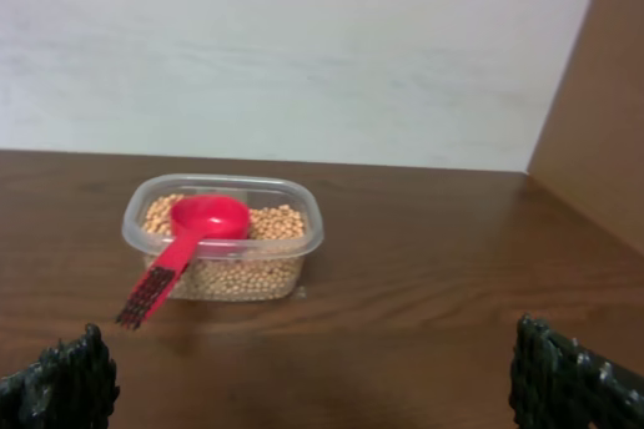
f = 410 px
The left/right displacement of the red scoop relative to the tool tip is 0.081 m to the left.
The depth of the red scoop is 0.343 m.
